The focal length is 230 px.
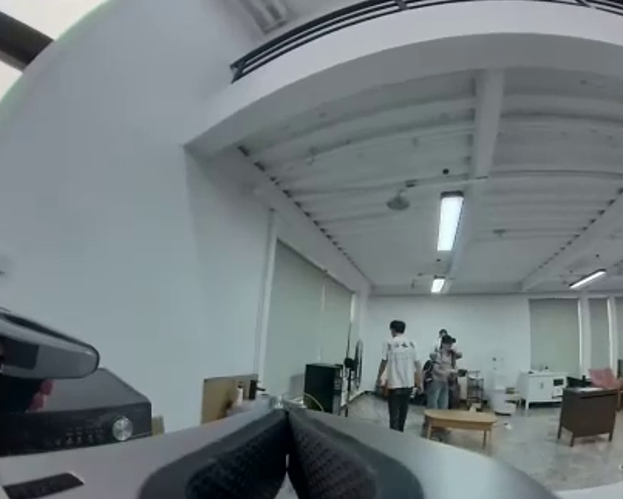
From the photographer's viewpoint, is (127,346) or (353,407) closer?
(127,346)

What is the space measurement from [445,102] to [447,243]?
168.6 cm

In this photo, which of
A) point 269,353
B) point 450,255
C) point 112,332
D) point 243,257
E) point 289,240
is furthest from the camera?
point 450,255

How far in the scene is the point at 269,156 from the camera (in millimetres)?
2199

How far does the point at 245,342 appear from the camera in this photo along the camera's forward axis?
6.603 feet

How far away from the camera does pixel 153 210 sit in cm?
139.5

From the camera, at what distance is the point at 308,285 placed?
11.968 ft

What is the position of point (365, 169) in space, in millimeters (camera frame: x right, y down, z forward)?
(530, -795, 2287)

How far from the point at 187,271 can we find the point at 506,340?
6229mm

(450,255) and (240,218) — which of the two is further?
(450,255)

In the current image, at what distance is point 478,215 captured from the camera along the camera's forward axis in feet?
8.832

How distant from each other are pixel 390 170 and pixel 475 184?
80.0 cm

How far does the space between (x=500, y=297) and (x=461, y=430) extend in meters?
3.209

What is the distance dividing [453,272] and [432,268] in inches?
21.60

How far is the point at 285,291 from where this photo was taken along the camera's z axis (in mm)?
3024

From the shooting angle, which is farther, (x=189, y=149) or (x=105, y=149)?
(x=189, y=149)

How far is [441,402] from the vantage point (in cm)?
326.8

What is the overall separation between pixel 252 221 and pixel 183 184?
2.770 feet

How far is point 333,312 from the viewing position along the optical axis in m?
4.554

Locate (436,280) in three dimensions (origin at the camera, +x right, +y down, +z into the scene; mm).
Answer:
(2408, 529, 4222)

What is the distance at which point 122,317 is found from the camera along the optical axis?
1092 millimetres

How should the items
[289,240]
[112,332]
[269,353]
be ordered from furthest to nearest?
[289,240] → [269,353] → [112,332]

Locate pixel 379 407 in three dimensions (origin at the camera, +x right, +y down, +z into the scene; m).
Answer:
(1.533, 3.314, 4.231)
